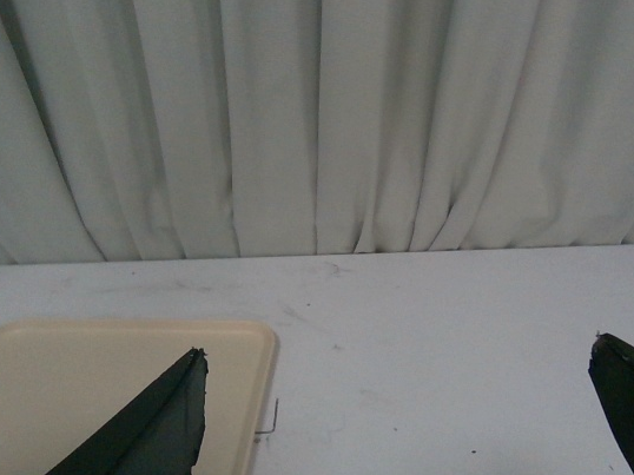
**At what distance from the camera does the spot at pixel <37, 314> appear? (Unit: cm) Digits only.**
53.0

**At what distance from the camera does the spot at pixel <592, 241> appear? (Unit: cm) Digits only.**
60.8

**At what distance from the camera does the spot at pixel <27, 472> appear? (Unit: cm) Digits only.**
36.7

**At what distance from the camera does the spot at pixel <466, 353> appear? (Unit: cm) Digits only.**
45.8

